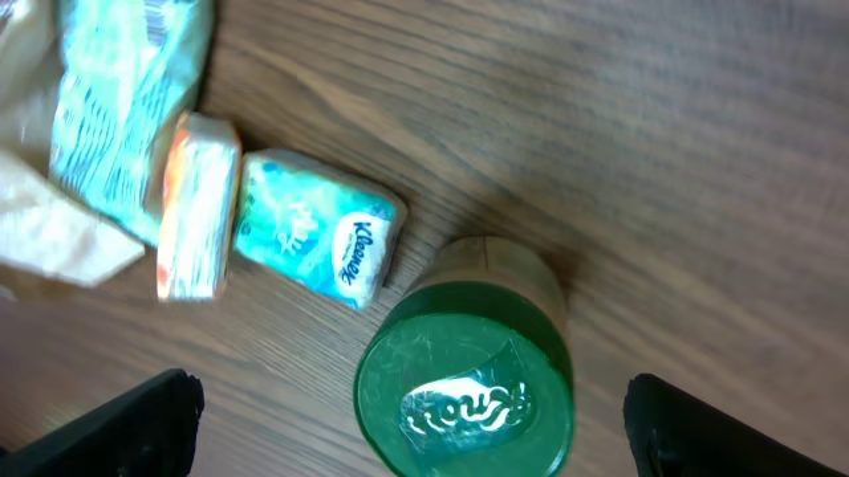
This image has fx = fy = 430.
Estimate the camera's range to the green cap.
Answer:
The green cap sits about 12.0 cm away.
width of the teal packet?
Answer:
Around 7.1 cm across.
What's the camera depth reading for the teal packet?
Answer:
Estimated at 18.6 cm.
